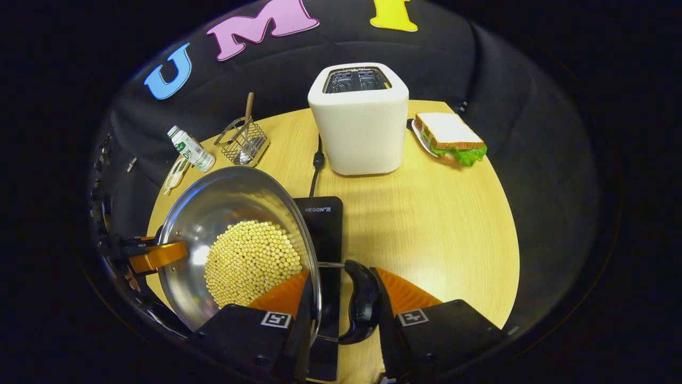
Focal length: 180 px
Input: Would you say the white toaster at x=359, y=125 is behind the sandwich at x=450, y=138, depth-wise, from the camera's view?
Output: no
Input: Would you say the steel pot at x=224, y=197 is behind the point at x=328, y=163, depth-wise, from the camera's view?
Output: no
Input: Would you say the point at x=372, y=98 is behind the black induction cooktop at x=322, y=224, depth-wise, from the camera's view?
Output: no
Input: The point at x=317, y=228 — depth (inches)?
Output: 8.1in
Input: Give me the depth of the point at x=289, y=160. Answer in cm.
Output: 35.0cm
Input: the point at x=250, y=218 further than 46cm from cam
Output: no
